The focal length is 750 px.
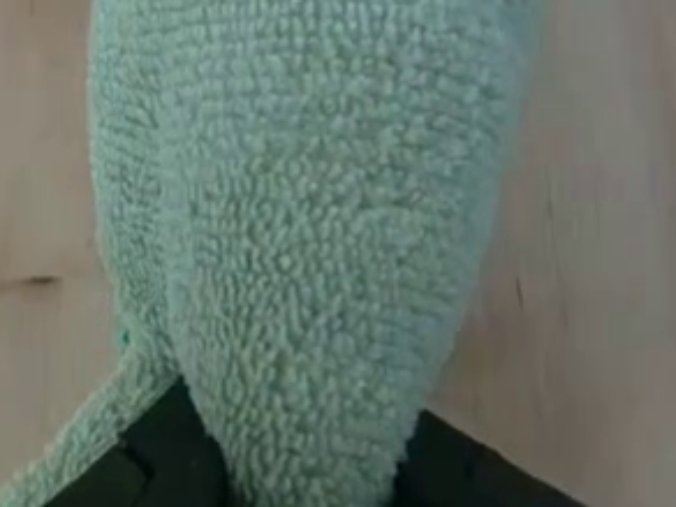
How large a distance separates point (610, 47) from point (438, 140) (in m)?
0.026

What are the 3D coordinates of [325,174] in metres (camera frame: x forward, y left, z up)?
(0.087, 0.002, 0.009)

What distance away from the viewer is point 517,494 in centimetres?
6.9

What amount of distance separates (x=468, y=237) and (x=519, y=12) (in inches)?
1.20

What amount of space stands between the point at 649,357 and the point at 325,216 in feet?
0.142

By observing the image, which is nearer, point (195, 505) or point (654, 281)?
point (195, 505)

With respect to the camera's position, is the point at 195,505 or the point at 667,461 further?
the point at 667,461

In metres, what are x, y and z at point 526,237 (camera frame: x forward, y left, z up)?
(0.094, -0.022, 0.002)

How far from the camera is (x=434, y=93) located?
91mm

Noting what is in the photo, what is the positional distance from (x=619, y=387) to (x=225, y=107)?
5.8 cm

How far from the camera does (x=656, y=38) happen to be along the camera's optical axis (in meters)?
0.100

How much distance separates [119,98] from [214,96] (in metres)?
0.015

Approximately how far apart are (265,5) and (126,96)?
0.070 feet

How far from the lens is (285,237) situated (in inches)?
3.40

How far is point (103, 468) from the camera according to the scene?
0.067m

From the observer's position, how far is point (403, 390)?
3.27 inches

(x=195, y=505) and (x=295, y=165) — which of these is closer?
(x=195, y=505)

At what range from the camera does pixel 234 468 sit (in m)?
0.080

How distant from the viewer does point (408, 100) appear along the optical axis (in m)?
0.090

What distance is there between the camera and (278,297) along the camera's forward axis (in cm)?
8.5

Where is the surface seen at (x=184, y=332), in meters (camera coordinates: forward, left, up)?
(0.089, 0.019, -0.009)
